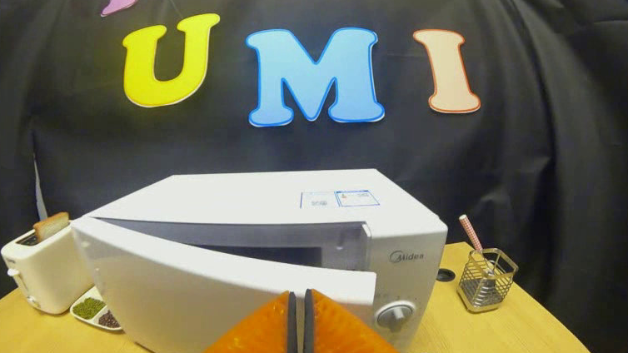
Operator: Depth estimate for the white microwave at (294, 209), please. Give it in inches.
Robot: 10.5
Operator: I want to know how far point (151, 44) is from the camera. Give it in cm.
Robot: 58.5
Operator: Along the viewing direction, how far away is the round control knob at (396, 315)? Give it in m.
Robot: 0.220
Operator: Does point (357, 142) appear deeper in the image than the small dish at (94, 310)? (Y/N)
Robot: Y
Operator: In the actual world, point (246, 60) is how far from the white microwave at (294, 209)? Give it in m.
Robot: 0.532
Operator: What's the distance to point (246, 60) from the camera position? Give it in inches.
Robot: 24.2
